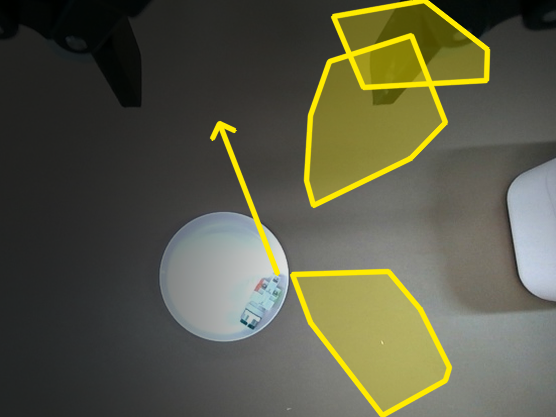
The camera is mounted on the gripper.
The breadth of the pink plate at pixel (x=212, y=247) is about 186 mm.
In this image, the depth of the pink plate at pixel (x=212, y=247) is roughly 575 mm.
